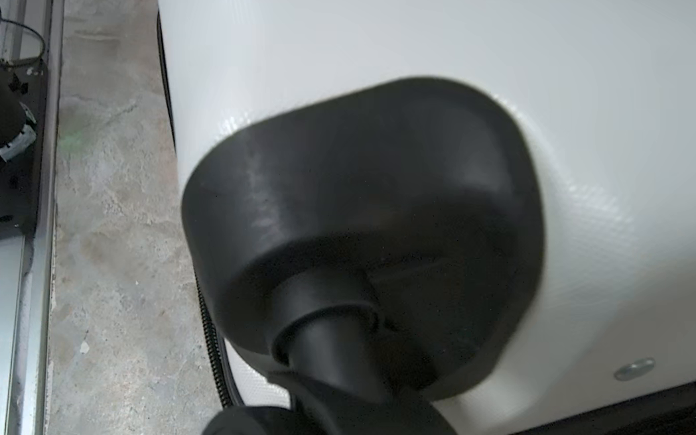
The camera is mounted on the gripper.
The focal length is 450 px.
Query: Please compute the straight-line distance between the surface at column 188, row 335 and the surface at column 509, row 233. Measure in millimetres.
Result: It's about 265 mm.
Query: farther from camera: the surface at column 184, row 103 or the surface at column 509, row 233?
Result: The surface at column 184, row 103 is deeper.
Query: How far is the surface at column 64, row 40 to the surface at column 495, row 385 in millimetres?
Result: Just about 557 mm.
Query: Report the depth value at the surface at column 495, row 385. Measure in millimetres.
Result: It's about 127 mm away.
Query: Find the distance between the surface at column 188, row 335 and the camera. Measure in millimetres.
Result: I'd estimate 302 mm.
